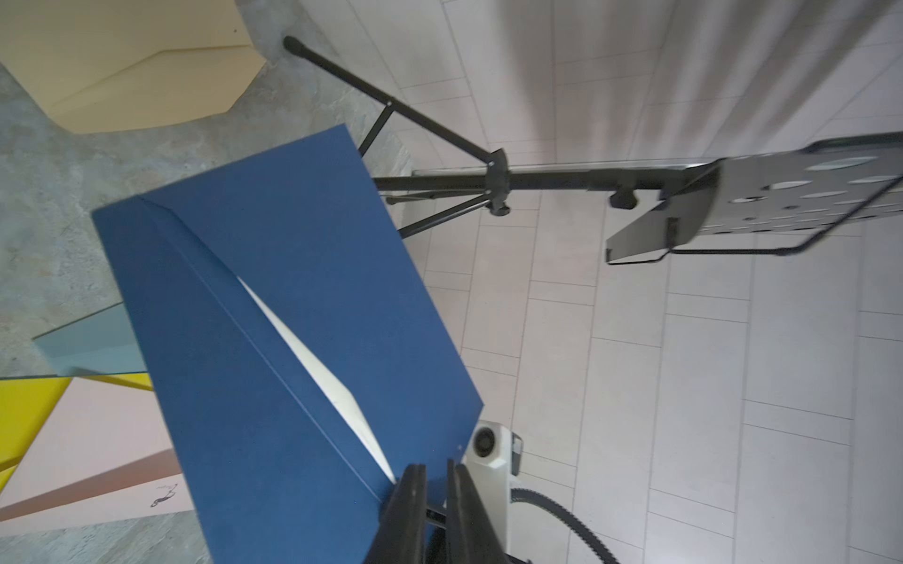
(1) Where is the navy envelope @ [280, 220] vertically relative to where my hand is pointing, in the wrist camera image, in mm? A rough figure will do.
Solution: up 52 millimeters
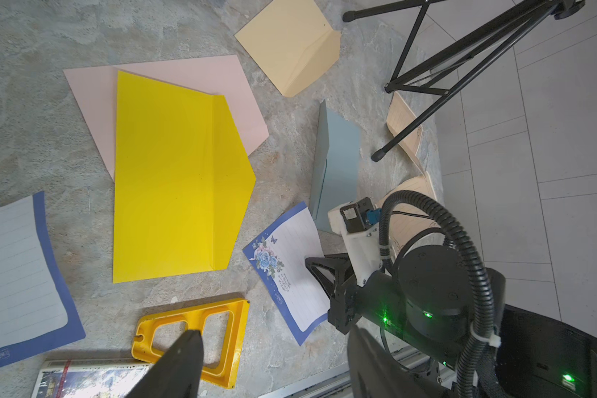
(2) Where is the pink envelope @ [212, 75] vertically relative to where my hand is pointing, in the wrist camera image, in mm? A rough figure will do.
Solution: up 79 millimeters
